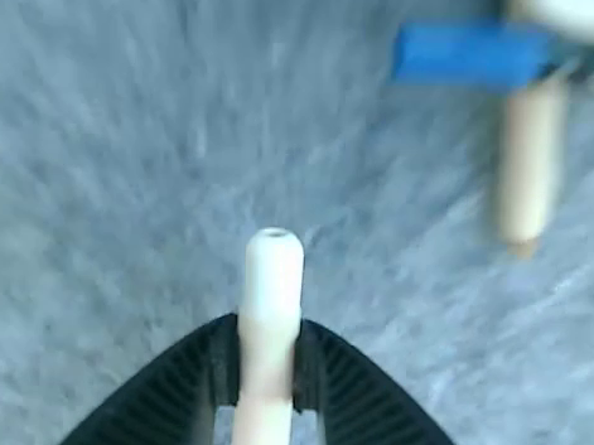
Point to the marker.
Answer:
[469, 53]

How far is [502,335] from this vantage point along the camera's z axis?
14.5 centimetres

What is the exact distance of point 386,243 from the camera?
0.453 ft

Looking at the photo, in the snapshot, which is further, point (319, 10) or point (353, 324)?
point (353, 324)

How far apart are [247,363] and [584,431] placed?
0.096m

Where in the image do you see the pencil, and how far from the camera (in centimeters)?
(532, 161), 12.5 centimeters

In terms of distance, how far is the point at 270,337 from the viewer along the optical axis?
4.71 inches

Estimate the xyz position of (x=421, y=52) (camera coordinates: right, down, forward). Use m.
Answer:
(0.024, -0.033, 0.109)

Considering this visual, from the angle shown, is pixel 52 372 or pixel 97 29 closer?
pixel 97 29

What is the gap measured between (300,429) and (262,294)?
2.04 inches

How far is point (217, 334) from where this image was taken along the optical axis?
118mm

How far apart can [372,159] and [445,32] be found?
3.3cm

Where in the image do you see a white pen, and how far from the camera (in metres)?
(270, 286), 0.117 metres

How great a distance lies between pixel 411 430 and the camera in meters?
0.092

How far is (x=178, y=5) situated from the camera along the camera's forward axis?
0.122 metres

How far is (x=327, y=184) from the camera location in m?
0.134

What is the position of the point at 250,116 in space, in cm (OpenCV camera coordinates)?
(-1.1, -2.4, 12.9)

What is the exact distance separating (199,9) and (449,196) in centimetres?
7.0

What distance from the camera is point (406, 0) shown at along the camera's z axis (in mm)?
122
